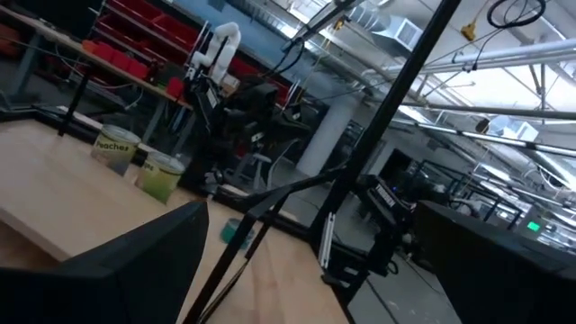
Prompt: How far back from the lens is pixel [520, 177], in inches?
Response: 174.3

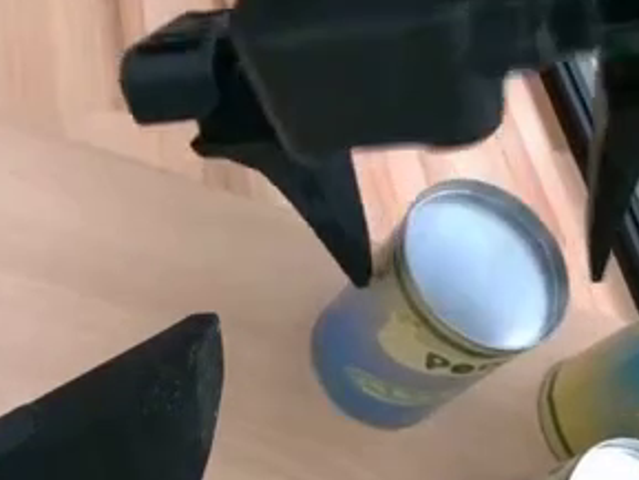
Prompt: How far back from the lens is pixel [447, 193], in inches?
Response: 10.0

